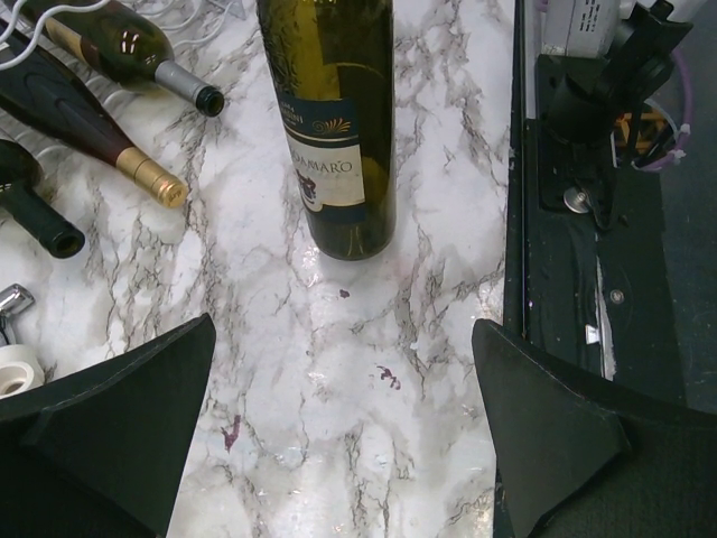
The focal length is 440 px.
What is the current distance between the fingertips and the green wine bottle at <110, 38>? That's about 44.3 cm.
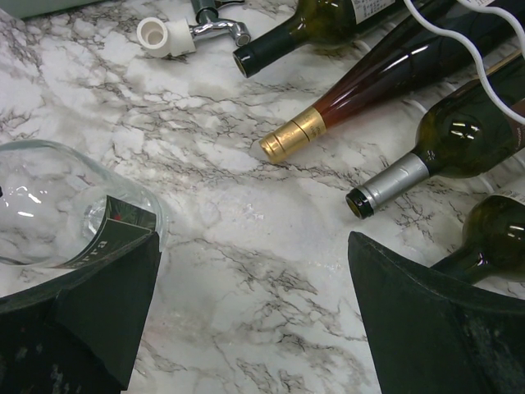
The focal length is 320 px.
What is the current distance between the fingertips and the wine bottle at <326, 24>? That's about 26.0 cm.
